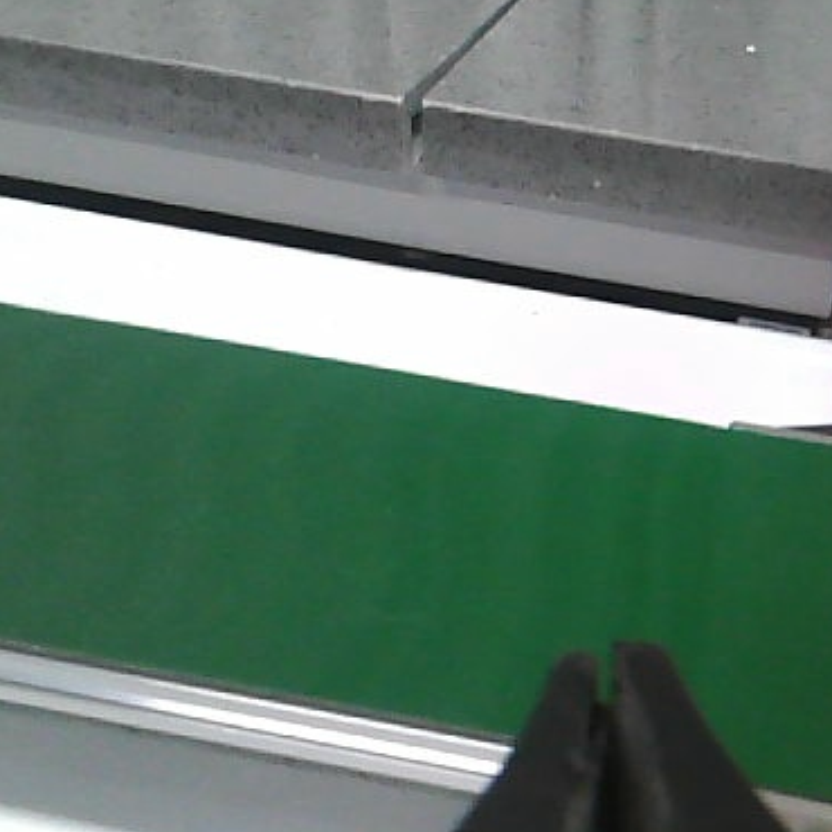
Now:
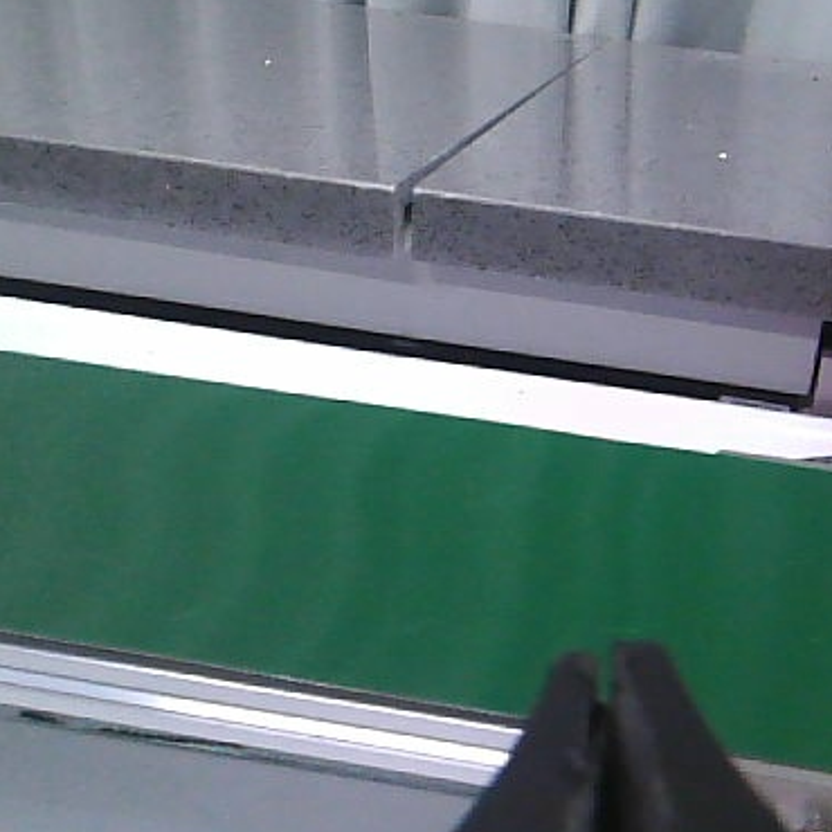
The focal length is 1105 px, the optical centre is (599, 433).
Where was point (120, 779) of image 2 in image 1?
[140, 750]
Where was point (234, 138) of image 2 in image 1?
[234, 33]
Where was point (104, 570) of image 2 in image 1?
[113, 567]
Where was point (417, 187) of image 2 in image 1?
[425, 98]
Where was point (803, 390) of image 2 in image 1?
[825, 312]
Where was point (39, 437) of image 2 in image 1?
[43, 406]
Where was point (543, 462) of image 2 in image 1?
[552, 434]
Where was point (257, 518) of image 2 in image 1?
[264, 504]
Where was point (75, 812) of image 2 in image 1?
[98, 786]
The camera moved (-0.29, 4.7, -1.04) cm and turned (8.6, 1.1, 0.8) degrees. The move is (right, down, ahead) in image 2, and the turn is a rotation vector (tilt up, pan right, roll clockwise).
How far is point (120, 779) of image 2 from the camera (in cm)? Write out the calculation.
Match in image 1: (140, 750)
Lens distortion: small
With the camera's turn undone = (140, 750) rotated by (-8.6, -1.1, -0.8) degrees = (93, 950)
Disparity in y = 950 - 779 = 171 px
Pixels from centre = 950 - 433 = 517 px
Depth = (focal length · move down - pixels from centre · move ahead) / disparity = (1105 · 4.7 - 517 · (-1.04)) / 171 = (5193.5 - (-537.68)) / 171 = 5731.18 / 171 = 33.5 cm
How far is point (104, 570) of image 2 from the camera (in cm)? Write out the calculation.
Match in image 1: (113, 567)
Lens distortion: small
With the camera's turn undone = (113, 567) rotated by (-8.6, -1.1, -0.8) degrees = (75, 749)
Disparity in y = 749 - 570 = 179 px
Pixels from centre = 749 - 433 = 316 px
Depth = (focal length · move down - pixels from centre · move ahead) / disparity = (1105 · 4.7 - 316 · (-1.04)) / 179 = (5193.5 - (-328.64)) / 179 = 5522.14 / 179 = 30.8 cm
